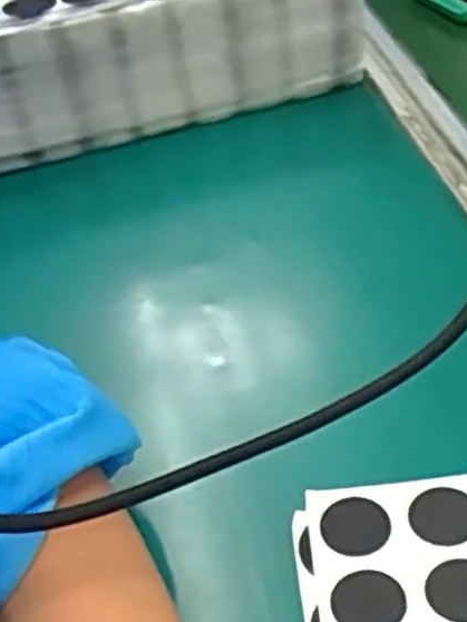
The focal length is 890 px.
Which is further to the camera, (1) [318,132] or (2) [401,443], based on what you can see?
(1) [318,132]

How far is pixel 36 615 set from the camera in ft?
0.940

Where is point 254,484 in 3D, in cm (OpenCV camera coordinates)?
(0.9, 7.7, 38.9)

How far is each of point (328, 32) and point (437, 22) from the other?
0.610ft

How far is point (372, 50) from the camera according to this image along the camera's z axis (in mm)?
714

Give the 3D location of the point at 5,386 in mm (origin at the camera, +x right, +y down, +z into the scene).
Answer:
(-83, 27, 322)

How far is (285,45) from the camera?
0.645 metres

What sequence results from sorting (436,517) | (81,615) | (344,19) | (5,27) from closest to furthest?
(81,615) → (436,517) → (5,27) → (344,19)

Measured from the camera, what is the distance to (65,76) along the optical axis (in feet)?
1.953

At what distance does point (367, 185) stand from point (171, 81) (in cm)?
15.4

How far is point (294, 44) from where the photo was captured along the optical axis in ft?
2.114

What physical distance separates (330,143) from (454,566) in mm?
361

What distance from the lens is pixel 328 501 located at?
38.5 centimetres

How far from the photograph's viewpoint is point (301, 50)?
2.117ft

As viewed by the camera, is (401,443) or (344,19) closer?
(401,443)

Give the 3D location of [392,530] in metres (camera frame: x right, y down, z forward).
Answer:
(0.068, 0.093, 0.371)

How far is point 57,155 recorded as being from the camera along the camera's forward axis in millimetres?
632

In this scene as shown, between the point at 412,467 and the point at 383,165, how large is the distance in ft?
0.879

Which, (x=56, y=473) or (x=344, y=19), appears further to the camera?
(x=344, y=19)

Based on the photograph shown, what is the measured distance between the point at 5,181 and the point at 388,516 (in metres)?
0.390

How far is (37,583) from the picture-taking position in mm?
291

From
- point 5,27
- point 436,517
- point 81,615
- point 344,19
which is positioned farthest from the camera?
point 344,19

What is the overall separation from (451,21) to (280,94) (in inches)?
8.13
